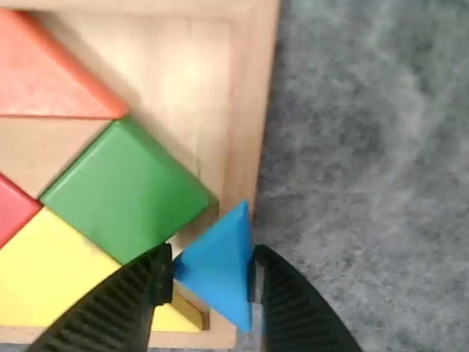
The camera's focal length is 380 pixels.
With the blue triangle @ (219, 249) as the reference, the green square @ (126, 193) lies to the left in the picture.
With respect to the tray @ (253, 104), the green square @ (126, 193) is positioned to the left in the frame.
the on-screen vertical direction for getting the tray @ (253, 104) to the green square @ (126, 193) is down
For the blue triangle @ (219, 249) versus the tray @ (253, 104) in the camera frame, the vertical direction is down.
